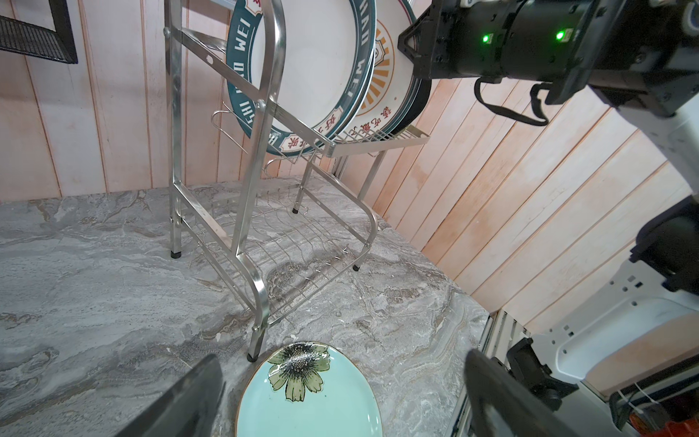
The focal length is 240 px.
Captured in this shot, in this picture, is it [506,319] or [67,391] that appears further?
[506,319]

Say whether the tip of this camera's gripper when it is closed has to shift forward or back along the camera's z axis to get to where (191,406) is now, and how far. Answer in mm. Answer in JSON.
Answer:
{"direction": "back", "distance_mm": 19}

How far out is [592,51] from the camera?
0.560ft

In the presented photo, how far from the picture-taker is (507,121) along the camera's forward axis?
2.116 ft

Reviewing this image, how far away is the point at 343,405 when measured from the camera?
1.185 feet

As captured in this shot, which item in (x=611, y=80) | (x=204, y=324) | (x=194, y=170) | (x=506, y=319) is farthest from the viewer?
(x=506, y=319)

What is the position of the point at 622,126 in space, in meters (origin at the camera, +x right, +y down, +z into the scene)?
(0.597, -0.194, 0.523)

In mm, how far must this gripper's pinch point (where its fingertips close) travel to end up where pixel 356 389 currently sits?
341

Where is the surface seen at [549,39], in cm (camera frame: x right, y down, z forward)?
(15.5, -13.0, 18.4)

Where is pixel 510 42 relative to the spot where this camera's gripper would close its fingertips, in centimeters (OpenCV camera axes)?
(13.9, -19.1, 10.8)

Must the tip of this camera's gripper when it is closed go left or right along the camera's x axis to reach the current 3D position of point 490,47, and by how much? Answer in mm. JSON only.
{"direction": "right", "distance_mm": 129}

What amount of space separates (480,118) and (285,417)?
0.775m

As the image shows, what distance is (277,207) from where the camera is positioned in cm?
65.6

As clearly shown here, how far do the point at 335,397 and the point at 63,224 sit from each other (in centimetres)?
51.3

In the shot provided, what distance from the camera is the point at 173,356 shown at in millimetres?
331

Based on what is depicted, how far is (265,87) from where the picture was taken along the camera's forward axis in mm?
205

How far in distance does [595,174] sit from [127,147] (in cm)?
100.9

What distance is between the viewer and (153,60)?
1.456 ft

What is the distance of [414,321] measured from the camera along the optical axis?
1.782 ft

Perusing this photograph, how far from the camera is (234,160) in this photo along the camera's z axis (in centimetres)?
66.4

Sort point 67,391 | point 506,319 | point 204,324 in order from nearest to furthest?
point 67,391 → point 204,324 → point 506,319

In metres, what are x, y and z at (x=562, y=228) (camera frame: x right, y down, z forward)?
(0.550, 0.013, 0.614)

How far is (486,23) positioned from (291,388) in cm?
45.0

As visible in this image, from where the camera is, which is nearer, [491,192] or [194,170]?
[194,170]

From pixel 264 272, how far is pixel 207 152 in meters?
0.331

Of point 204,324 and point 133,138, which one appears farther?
point 133,138

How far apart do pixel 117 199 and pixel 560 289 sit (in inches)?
41.05
